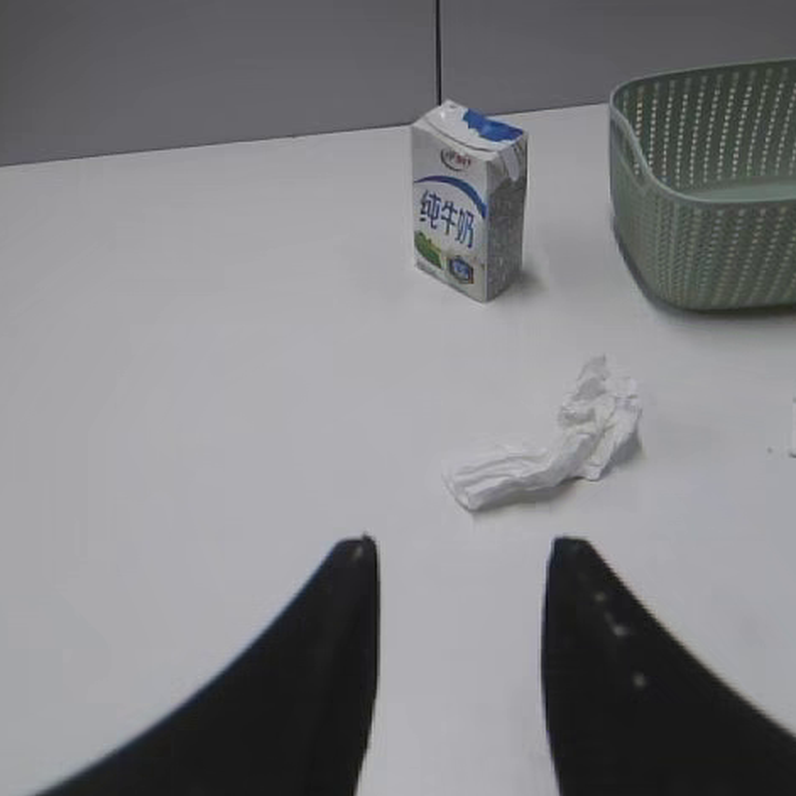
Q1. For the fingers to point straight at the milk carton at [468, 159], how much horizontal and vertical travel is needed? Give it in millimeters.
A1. Slide 10 millimeters to the right and 23 millimeters up.

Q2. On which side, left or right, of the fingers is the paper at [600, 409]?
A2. Pretty sure it's right.

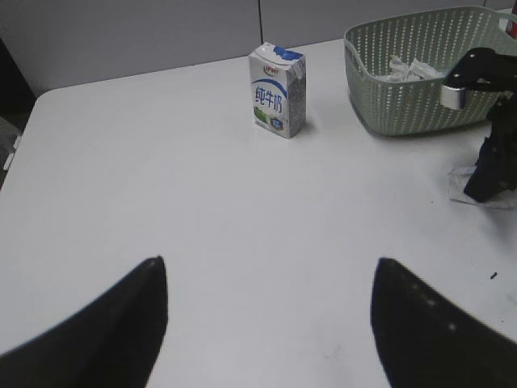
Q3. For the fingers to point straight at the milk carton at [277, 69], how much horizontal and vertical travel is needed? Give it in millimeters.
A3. Slide 17 millimeters to the right and 31 millimeters up.

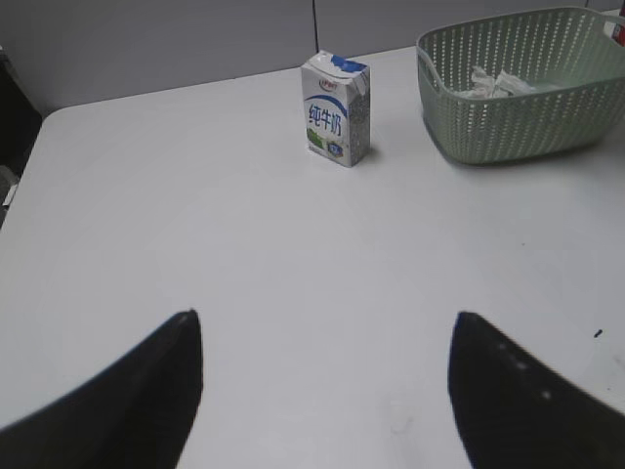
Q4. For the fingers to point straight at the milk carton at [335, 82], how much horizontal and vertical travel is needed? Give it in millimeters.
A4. Slide 17 millimeters to the right and 32 millimeters up.

